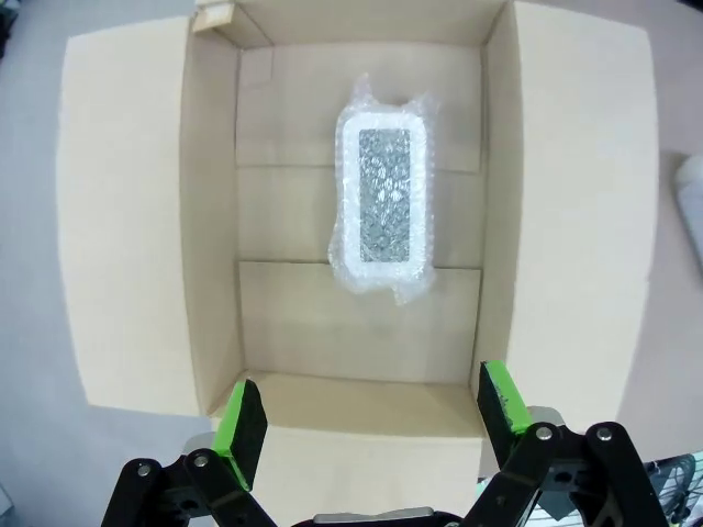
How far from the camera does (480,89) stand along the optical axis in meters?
0.336

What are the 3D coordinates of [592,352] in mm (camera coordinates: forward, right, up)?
(270, 193, -68)

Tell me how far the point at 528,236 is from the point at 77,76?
38.4 cm

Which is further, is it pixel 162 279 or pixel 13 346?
pixel 13 346

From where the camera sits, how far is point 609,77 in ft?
0.739

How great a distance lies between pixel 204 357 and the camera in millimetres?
339

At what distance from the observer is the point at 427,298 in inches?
15.14

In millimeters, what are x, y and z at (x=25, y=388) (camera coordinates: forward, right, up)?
(564, -636, -238)

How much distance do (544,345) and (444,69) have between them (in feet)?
0.858

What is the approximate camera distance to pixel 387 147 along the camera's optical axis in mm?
310

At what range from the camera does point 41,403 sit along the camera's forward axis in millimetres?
569

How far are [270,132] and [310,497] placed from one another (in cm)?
34.6

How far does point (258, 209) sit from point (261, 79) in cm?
13.2

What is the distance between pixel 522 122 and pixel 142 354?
357mm

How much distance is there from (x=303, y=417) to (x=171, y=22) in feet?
1.174

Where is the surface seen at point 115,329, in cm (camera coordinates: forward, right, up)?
(30.5, -20.6, -5.5)

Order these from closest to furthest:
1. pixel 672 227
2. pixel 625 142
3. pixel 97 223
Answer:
pixel 625 142, pixel 97 223, pixel 672 227

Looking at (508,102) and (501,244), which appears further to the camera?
(501,244)

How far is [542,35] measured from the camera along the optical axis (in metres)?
0.227

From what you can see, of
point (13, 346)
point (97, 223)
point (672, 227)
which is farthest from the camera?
point (13, 346)

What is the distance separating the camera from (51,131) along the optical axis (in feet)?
1.416

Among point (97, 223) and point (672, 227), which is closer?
point (97, 223)

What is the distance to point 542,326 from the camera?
0.272m
